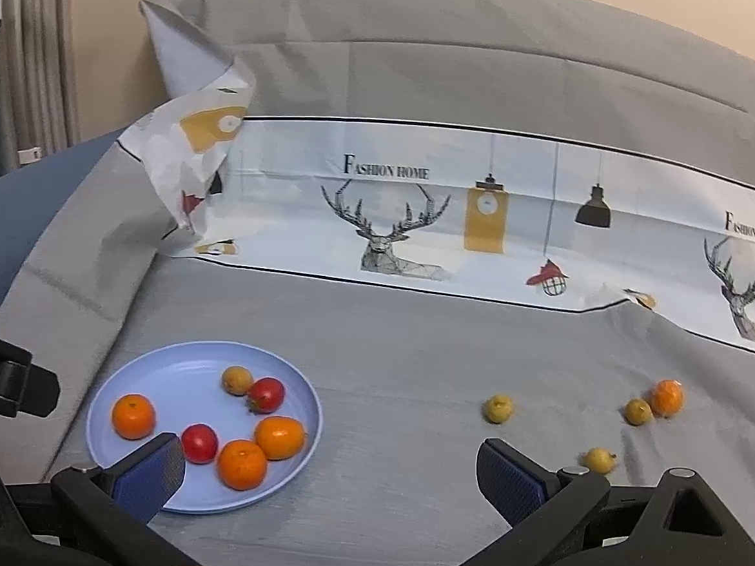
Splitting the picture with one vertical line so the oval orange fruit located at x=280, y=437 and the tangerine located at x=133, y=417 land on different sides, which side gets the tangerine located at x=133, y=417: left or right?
left
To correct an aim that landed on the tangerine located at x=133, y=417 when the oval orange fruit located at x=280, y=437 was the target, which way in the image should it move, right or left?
right
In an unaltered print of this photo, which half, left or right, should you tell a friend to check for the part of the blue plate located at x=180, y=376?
left
